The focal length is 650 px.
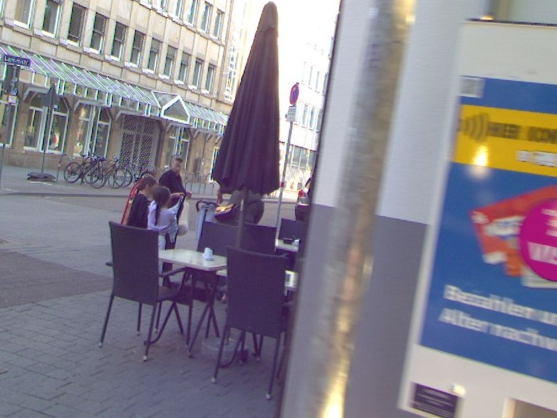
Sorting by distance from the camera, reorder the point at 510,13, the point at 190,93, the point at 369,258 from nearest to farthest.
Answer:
the point at 510,13 < the point at 369,258 < the point at 190,93

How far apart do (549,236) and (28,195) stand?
1631 cm

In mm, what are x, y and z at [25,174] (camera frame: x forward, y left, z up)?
(21999, 8708, 1150)

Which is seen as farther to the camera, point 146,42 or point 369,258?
point 146,42

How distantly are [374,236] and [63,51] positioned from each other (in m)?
18.6

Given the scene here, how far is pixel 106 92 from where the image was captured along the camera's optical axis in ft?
85.5

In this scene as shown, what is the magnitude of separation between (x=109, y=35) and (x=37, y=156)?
634 cm

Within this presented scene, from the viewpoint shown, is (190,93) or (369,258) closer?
(369,258)

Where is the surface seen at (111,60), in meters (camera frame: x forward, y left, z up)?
(28.27, 7.45, 6.35)

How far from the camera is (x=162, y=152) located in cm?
3349

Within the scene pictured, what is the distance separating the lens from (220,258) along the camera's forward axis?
221 inches

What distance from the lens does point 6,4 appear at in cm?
2251

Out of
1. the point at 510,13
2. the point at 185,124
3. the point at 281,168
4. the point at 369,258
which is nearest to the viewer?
the point at 510,13

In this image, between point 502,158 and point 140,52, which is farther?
point 140,52

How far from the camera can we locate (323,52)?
53.2m

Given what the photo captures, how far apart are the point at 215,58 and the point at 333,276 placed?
108ft

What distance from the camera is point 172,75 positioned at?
3330 centimetres

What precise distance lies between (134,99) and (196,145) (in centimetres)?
847

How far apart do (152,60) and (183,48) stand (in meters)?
2.19

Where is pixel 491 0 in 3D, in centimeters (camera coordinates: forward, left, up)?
(216, -70, 66)

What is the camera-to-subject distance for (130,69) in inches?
1169

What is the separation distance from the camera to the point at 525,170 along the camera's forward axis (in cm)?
170

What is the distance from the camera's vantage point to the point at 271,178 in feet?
17.0
